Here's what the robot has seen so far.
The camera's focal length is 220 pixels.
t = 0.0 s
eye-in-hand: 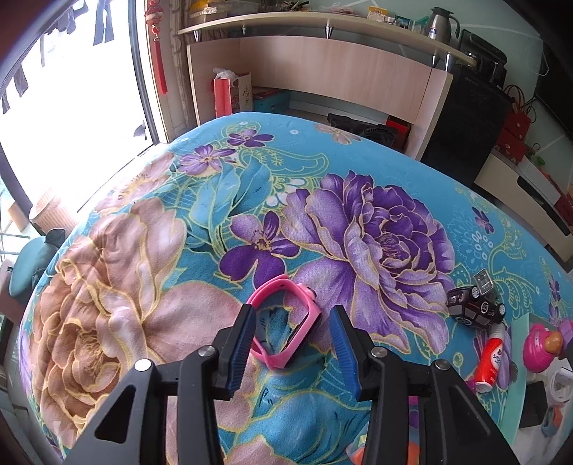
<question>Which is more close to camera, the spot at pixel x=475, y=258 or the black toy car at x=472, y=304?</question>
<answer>The black toy car at x=472, y=304</answer>
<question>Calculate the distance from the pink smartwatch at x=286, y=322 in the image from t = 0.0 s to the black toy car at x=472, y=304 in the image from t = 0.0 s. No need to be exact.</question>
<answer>16 centimeters</answer>
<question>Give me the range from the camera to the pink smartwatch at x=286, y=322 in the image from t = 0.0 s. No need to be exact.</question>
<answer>15 centimeters</answer>
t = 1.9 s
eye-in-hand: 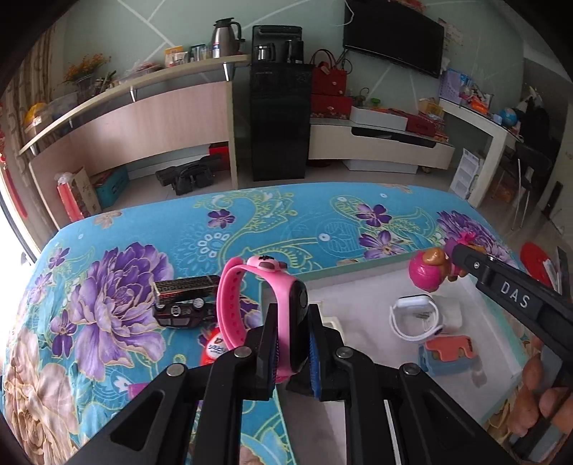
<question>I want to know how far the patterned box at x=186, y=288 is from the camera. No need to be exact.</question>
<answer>20 centimeters</answer>
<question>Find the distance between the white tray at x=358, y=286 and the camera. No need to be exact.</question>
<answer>25 centimeters</answer>
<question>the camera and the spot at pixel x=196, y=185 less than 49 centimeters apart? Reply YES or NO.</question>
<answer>NO</answer>
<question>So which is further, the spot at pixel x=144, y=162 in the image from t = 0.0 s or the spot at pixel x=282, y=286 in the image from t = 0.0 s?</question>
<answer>The spot at pixel x=144, y=162 in the image from t = 0.0 s</answer>
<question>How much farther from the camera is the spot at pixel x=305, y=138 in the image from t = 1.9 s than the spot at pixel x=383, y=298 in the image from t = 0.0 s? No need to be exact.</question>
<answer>96 centimeters</answer>
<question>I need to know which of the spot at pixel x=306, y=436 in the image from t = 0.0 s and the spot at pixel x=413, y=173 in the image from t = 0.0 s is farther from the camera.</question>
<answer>The spot at pixel x=413, y=173 in the image from t = 0.0 s</answer>
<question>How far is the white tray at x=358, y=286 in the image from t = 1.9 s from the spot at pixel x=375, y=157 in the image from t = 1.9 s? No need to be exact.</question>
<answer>136 centimeters</answer>
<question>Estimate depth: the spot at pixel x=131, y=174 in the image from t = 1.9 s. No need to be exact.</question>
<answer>129 centimeters</answer>
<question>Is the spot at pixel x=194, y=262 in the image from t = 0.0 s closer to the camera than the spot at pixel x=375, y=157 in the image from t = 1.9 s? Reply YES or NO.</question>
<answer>YES</answer>
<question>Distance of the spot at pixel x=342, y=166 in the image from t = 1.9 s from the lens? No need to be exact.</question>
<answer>147 centimeters</answer>
